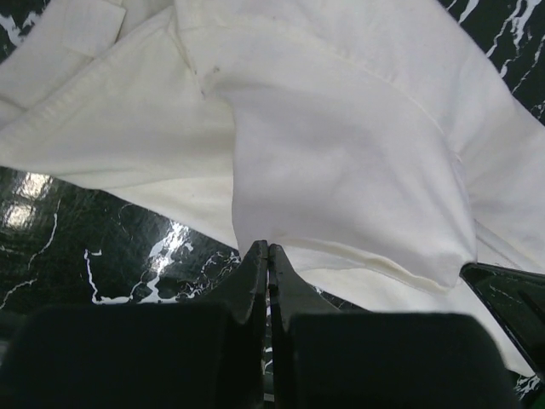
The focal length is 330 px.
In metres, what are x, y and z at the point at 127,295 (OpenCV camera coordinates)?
(-0.111, 0.066, 0.250)

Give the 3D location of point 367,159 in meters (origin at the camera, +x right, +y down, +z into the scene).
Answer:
(0.065, -0.033, 0.231)

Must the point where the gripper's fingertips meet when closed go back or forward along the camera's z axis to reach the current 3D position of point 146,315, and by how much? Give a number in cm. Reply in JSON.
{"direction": "back", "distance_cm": 11.5}

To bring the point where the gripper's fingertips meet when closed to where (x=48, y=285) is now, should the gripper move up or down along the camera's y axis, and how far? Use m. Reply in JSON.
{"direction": "down", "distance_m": 0.035}

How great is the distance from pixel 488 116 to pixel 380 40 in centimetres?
13.7

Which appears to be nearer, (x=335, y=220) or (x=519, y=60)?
(x=335, y=220)

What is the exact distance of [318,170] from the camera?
0.210 metres

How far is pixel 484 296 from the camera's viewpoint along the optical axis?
235 millimetres

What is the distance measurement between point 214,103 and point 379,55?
121mm

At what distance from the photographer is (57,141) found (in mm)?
179

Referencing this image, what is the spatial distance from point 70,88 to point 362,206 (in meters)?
0.187

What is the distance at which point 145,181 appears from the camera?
21.1 cm

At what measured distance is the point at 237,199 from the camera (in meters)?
0.181

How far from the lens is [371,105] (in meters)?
0.239

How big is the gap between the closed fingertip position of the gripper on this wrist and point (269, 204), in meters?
0.043

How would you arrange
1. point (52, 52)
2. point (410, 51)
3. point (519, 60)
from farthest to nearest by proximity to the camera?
1. point (519, 60)
2. point (410, 51)
3. point (52, 52)

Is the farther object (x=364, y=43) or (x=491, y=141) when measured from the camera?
(x=491, y=141)

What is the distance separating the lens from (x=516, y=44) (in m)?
0.281

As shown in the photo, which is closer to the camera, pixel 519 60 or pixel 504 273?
pixel 504 273

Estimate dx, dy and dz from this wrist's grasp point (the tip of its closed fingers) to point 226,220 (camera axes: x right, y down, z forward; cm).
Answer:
(-3.3, -1.0, 9.8)

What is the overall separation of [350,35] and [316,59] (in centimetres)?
2.9

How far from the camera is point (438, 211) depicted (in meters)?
0.234

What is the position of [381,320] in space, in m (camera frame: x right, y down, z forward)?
(0.011, 0.012, 0.034)

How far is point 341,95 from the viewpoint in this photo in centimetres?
23.1

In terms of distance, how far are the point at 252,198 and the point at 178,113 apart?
8.2 centimetres

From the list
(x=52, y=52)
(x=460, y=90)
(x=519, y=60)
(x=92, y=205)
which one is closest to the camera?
(x=52, y=52)

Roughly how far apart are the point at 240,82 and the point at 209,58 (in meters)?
0.023
